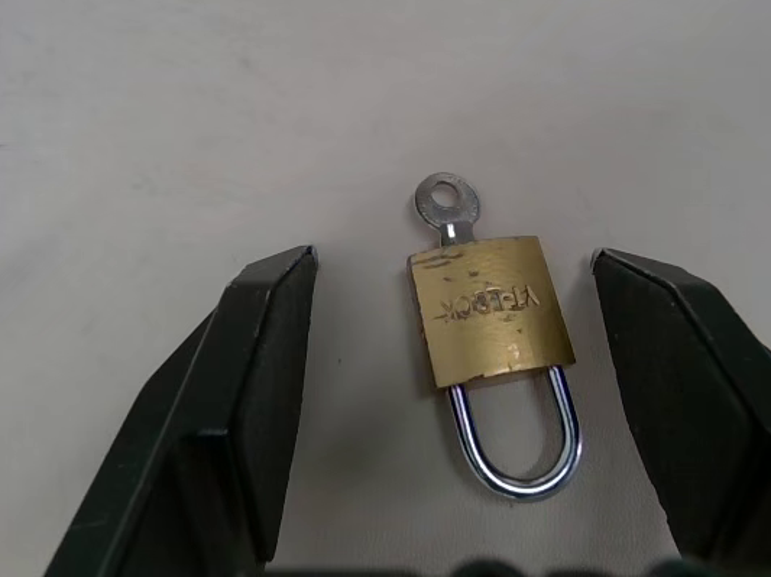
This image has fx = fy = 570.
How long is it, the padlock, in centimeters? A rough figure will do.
6 cm.

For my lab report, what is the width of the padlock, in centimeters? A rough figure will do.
2 cm.

